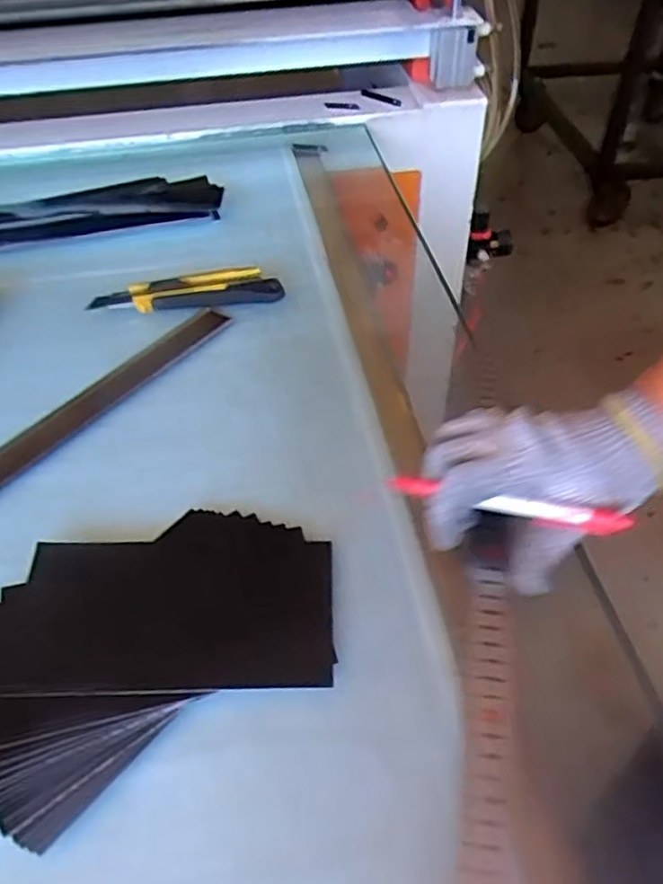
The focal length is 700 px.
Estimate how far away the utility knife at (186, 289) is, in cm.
60.8
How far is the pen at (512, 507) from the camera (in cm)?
40.3
